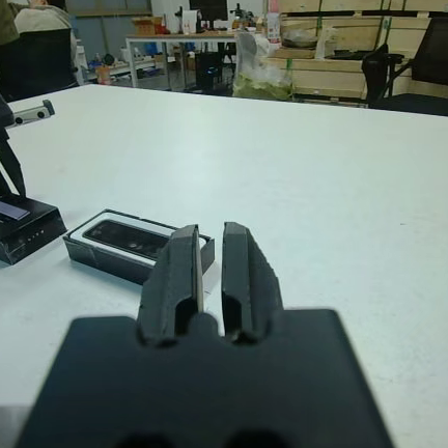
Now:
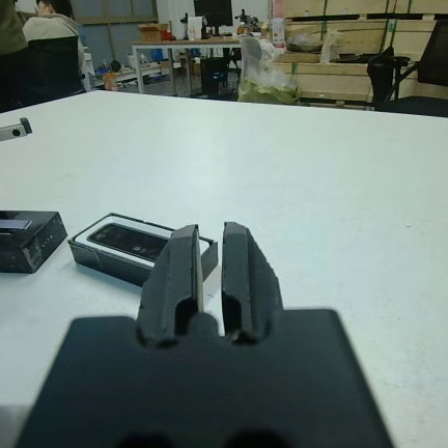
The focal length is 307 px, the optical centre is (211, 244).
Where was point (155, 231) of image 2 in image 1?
[151, 228]
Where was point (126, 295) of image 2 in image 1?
[122, 292]
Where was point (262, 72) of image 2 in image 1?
[257, 67]
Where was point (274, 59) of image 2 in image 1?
[269, 55]
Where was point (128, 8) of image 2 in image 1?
[121, 1]
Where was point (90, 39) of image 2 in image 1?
[83, 32]
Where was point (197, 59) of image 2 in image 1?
[192, 53]
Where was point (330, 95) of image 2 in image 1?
[324, 92]
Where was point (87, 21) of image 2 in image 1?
[80, 13]
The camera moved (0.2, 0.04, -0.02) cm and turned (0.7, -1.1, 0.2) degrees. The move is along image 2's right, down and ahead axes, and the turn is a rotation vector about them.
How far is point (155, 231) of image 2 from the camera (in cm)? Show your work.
Same point in image 1: (151, 228)
Lens distortion: small
Without the rotation = (151, 228) rotated by (-0.7, 1.1, -0.2) degrees = (157, 232)
Disparity in x = 157 - 155 = 2 px, too small to triangulate
Depth ~ 24.1 cm
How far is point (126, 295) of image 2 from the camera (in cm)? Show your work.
Same point in image 1: (122, 292)
Lens distortion: small
Without the rotation = (122, 292) rotated by (-0.7, 1.1, -0.2) degrees = (128, 296)
Disparity in x = 128 - 126 = 2 px, too small to triangulate
Depth ~ 21.5 cm
